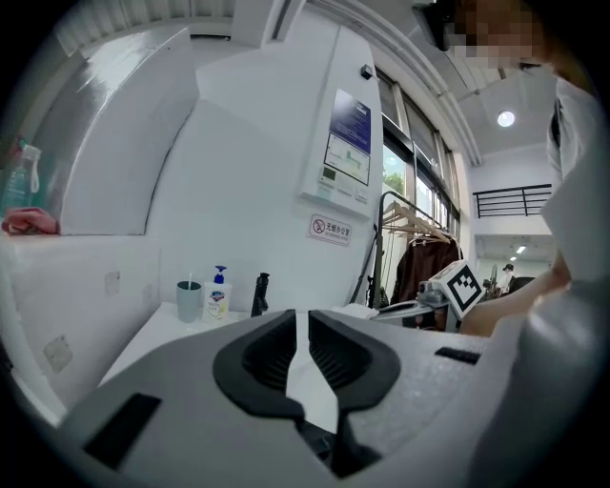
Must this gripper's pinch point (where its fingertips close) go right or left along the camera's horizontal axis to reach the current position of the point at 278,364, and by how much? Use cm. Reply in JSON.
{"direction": "left", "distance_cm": 2.5}

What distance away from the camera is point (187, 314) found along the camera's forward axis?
1.163 ft

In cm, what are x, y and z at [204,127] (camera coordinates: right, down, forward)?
(-43.8, -50.7, 46.1)

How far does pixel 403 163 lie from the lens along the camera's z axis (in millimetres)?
1619

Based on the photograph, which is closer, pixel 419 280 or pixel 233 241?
pixel 233 241

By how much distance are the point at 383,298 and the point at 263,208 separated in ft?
2.605

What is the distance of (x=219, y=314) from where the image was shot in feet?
1.346

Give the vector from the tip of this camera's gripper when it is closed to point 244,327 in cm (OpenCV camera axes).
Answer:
(-4.5, 0.2, -3.0)

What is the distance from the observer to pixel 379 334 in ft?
0.202

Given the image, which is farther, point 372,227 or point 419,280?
point 419,280

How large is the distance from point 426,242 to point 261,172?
4.514 ft

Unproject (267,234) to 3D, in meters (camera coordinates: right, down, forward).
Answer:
(-0.151, -0.026, 0.598)

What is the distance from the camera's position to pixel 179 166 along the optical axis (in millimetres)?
438

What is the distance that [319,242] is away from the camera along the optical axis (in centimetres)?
69.8

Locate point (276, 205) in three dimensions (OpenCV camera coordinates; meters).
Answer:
(-0.114, -0.156, 0.610)

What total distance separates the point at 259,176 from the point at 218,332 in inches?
24.36

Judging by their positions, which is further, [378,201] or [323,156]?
[378,201]

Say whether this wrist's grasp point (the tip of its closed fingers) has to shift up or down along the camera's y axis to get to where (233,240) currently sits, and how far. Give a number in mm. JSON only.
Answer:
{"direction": "up", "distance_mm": 55}

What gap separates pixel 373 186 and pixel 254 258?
2.515ft

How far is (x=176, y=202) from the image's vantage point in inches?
17.57

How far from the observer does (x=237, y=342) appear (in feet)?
0.208

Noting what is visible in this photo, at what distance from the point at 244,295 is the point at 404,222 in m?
1.135

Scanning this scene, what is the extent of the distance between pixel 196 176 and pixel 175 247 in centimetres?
29.2

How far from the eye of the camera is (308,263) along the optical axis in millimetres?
676

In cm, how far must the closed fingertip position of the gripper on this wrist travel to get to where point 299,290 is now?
58.0

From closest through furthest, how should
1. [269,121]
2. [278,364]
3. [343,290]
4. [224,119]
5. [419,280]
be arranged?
1. [278,364]
2. [224,119]
3. [269,121]
4. [343,290]
5. [419,280]

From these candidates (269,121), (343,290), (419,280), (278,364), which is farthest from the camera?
(419,280)
